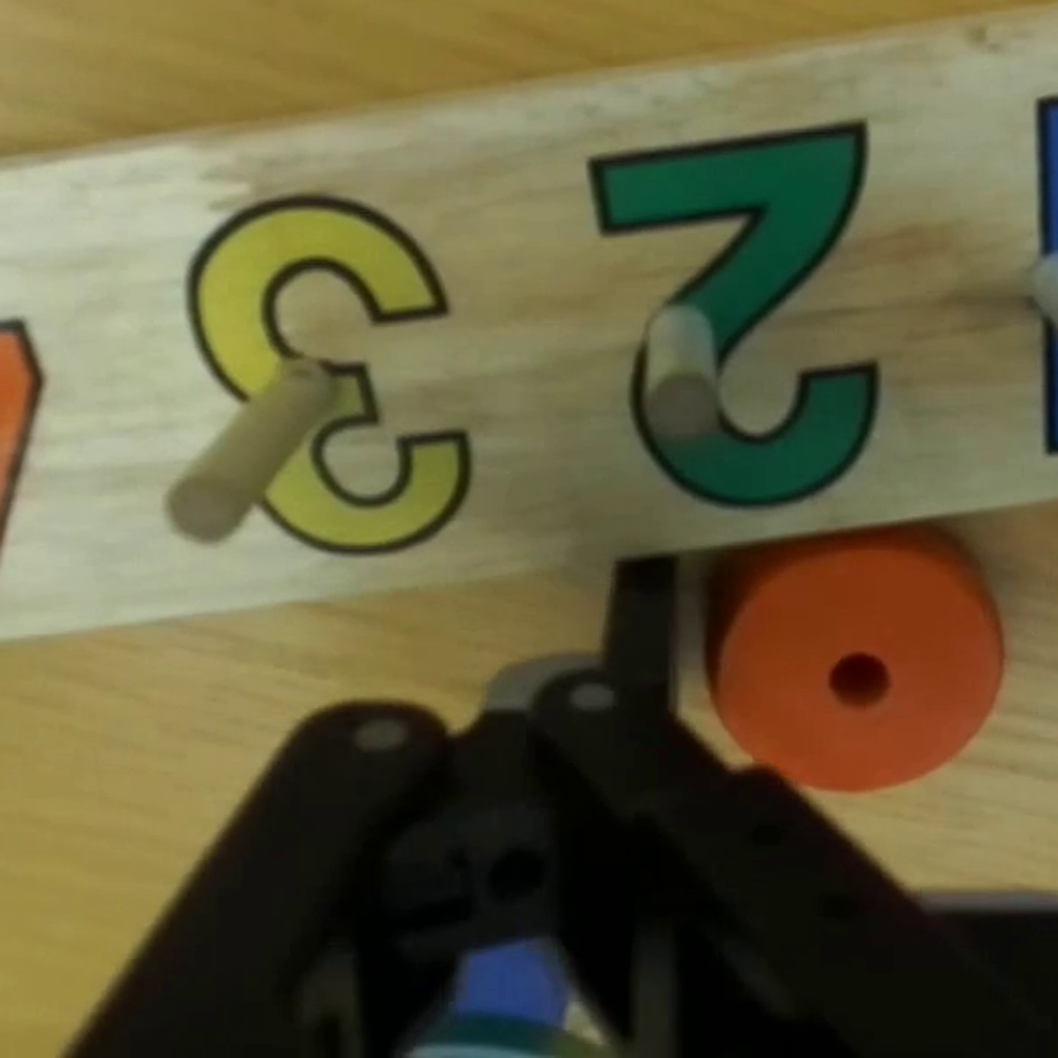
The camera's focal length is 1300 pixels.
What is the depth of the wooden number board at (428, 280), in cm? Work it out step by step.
Physical size ≈ 5.5 cm
Endpoints: (404, 108), (470, 580)
Size in the image = √((470 − 404)² + (580 − 108)²) = 477 px
Distance = focal length × physical size ÷ size in the image = 1300 × 5.5 ÷ 477 = 15.0 cm
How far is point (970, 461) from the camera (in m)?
0.15
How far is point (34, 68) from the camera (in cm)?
13.8
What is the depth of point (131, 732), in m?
0.17
